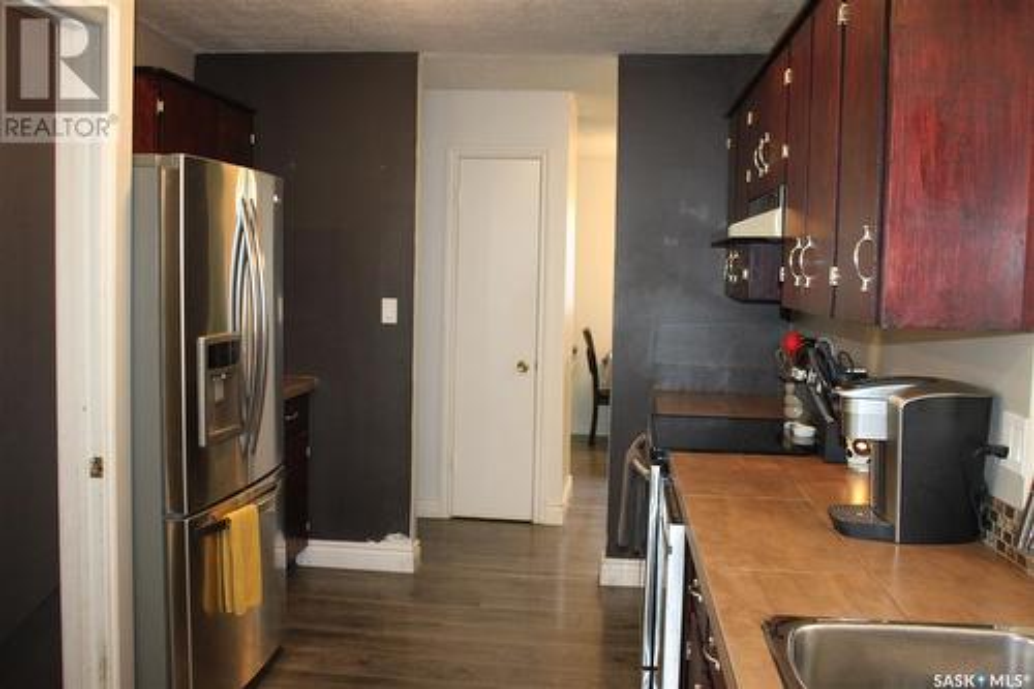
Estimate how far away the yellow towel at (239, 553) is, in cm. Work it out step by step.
Opposite edges: (239, 507), (243, 613)
True span ~ 34.5 cm
Apparent span = sqrt((243 - 239)**2 + (613 - 507)**2) = 106 px
Focal length ~ 880 px
Depth = focal length * true span / apparent span = 880 * 34.5 / 106 = 286.4 cm
